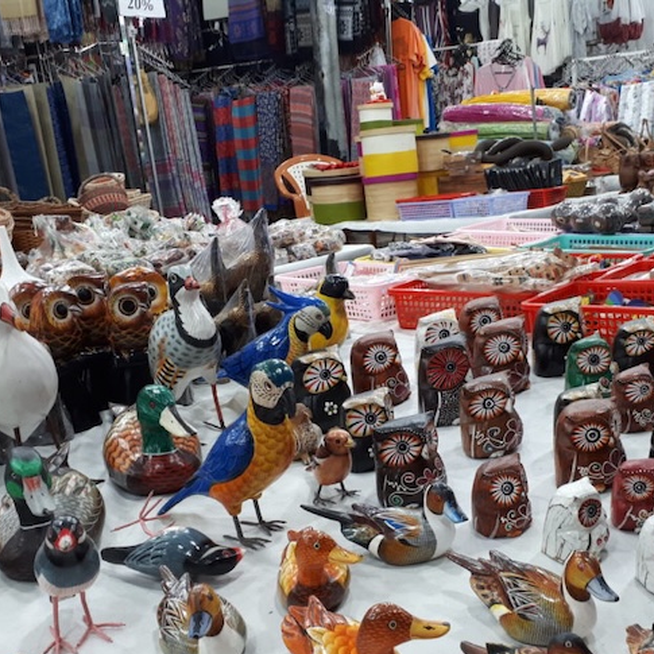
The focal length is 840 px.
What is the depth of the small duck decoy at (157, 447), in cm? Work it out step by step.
Edges: (151, 384), (151, 496)
Real size ≈ 15.0 cm
Size in the image = 496 - 384 = 112 px
Depth = focal length · real size / size in the image = 840 · 15.0 / 112 = 112.5 cm
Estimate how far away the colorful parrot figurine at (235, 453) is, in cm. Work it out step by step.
Edges: (270, 359), (165, 514)
Real size ≈ 21.6 cm
Size in the image = √((270 - 165)² + (514 - 359)²) = 187 px
Depth = focal length · real size / size in the image = 840 · 21.6 / 187 = 97.0 cm
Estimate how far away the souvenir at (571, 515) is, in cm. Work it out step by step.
Edges: (565, 484), (565, 562)
Real size ≈ 8.4 cm
Size in the image = 562 - 484 = 78 px
Depth = focal length · real size / size in the image = 840 · 8.4 / 78 = 90.5 cm
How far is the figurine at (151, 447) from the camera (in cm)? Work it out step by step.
Edges: (151, 384), (151, 496)
Real size ≈ 15.0 cm
Size in the image = 496 - 384 = 112 px
Depth = focal length · real size / size in the image = 840 · 15.0 / 112 = 112.5 cm
